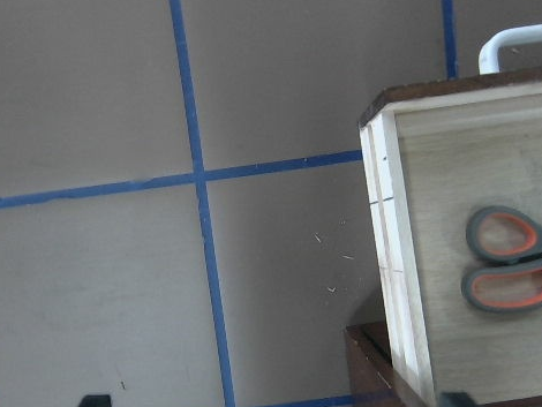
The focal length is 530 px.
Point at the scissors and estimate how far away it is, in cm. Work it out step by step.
Location: (541, 256)
Endpoints: (525, 311), (533, 220)
Span in the image = √((533 - 525)² + (311 - 220)²) = 91 px
Actual span ≈ 6.5 cm
Depth = focal length × actual span / span in the image = 530 × 6.5 / 91 = 37.9 cm
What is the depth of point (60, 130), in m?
0.498
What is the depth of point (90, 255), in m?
0.509
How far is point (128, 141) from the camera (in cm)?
49.8
